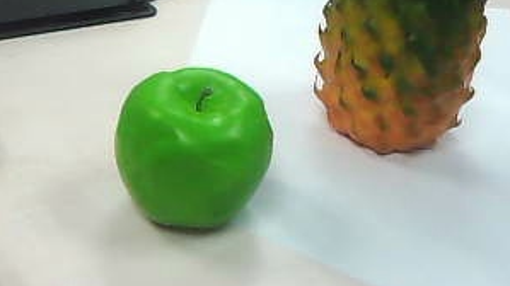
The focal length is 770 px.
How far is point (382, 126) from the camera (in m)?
0.46
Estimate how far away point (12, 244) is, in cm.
37.1
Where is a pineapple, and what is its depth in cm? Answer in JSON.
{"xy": [405, 24], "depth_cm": 42.9}
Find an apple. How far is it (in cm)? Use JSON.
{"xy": [193, 131], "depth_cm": 36.0}
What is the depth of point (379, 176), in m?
0.46
